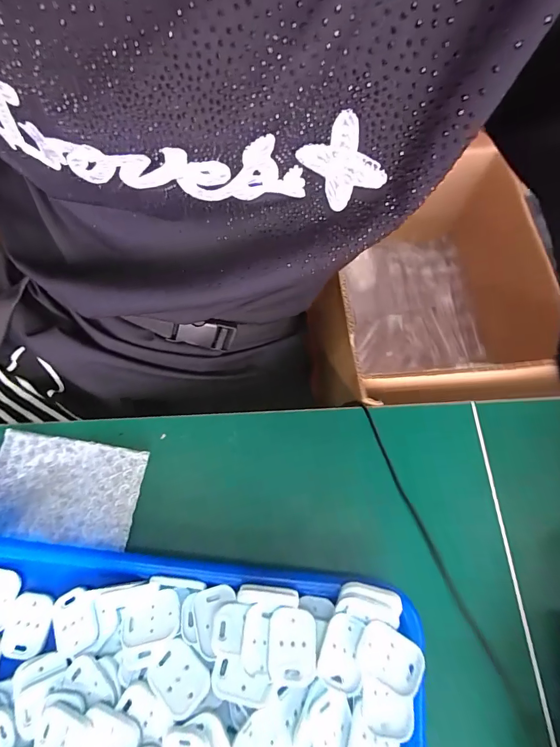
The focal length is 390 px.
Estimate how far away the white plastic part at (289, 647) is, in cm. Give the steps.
Edges: (291, 607), (290, 686)
Physical size ≈ 5.0 cm
Size in the image = √((291 - 290)² + (686 - 607)²) = 79 px
Depth = focal length × physical size / size in the image = 390 × 5.0 / 79 = 24.7 cm
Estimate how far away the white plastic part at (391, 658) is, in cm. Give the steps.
Edges: (358, 644), (424, 673)
Physical size ≈ 4.5 cm
Size in the image = √((424 - 358)² + (673 - 644)²) = 72 px
Depth = focal length × physical size / size in the image = 390 × 4.5 / 72 = 24.4 cm
